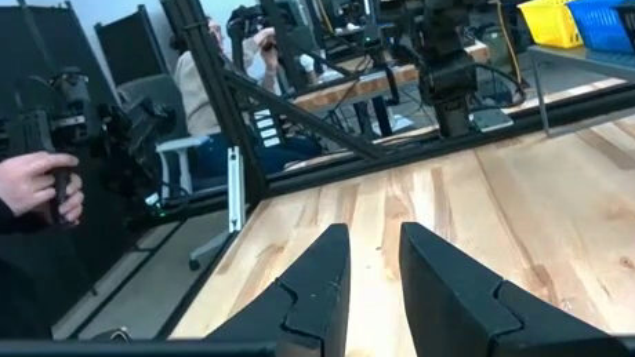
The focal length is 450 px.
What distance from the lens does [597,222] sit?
423 millimetres

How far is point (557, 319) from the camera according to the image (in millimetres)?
60

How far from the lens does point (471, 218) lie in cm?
51.3

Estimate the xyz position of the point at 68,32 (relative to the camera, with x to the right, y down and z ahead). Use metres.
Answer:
(-1.721, -1.015, 3.166)

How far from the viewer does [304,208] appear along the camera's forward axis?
707 mm

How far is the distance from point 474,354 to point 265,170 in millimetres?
759

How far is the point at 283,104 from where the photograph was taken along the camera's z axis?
2.424 feet

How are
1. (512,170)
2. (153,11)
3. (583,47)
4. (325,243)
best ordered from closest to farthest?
(325,243) → (583,47) → (512,170) → (153,11)

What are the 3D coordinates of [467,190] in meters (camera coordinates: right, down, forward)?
(0.197, 0.016, 0.579)

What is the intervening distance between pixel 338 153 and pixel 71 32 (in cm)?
309.8

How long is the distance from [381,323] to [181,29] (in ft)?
1.819

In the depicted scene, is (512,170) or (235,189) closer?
(512,170)

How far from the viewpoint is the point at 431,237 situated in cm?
9.5

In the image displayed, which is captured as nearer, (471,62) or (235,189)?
(471,62)

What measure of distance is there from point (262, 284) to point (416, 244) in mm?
456

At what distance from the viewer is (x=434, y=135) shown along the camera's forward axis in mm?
760

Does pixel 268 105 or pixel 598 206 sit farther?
pixel 268 105

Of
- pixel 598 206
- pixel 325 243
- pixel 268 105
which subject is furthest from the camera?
pixel 268 105

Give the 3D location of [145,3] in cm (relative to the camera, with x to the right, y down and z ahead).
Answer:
(-132.8, -136.2, 352.1)

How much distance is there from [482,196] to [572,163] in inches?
4.91

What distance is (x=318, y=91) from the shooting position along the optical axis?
180.2cm

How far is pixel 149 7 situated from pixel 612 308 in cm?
381.4

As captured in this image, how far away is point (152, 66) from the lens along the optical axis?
3513 millimetres
